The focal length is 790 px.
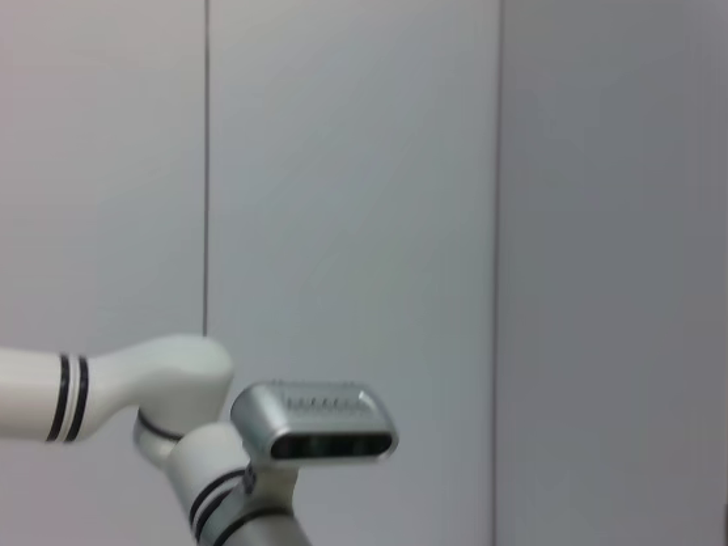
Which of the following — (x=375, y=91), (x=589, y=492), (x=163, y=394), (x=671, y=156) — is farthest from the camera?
(x=375, y=91)

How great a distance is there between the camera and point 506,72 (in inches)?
36.90

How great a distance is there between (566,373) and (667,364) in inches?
5.97

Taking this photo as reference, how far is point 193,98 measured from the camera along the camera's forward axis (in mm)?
839

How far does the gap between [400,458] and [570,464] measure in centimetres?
21.6

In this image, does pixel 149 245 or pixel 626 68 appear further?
pixel 149 245

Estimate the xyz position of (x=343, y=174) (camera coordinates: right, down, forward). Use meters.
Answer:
(-0.023, -0.112, 0.902)

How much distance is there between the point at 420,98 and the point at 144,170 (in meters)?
0.33

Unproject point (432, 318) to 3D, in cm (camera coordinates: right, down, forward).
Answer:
(8.2, 5.5, 94.8)

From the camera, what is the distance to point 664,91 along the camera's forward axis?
0.68 metres

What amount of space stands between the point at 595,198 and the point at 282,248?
33.6 centimetres

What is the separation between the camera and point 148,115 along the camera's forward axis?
0.83 meters

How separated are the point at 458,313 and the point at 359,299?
5.08 inches

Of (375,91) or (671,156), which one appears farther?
(375,91)

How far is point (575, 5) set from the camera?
802 mm

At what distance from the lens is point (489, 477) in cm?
97.6

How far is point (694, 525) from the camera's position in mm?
634

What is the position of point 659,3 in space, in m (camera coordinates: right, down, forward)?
(0.250, -0.229, 0.681)

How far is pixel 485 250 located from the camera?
96.7 centimetres

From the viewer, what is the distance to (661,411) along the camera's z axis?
0.67m

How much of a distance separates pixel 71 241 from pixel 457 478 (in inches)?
20.50

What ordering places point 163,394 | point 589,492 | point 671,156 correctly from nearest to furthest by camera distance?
point 163,394
point 671,156
point 589,492

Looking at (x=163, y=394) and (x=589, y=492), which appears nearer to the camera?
(x=163, y=394)
